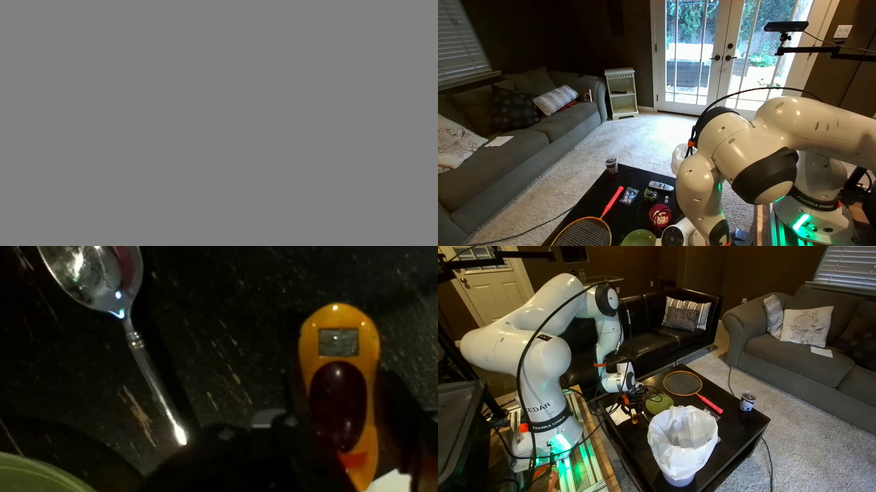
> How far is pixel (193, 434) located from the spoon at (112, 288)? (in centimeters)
8
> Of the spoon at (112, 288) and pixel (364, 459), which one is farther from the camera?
spoon at (112, 288)
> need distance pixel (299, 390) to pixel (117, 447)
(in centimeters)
12
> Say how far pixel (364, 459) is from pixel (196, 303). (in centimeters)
10
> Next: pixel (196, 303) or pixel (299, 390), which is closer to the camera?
pixel (299, 390)
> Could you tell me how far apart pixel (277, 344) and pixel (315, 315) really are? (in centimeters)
4
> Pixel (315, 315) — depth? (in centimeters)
17
